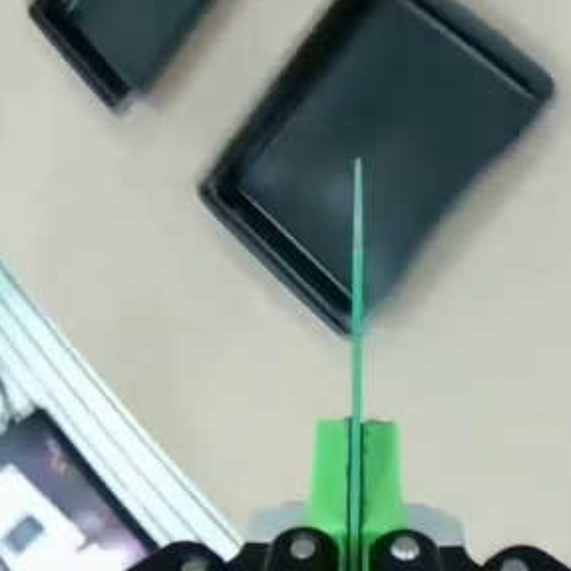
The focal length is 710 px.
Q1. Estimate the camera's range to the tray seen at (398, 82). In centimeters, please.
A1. 42.0 cm.

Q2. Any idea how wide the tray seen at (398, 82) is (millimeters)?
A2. About 129 mm.

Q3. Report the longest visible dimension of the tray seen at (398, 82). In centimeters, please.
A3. It's about 19.0 cm long.

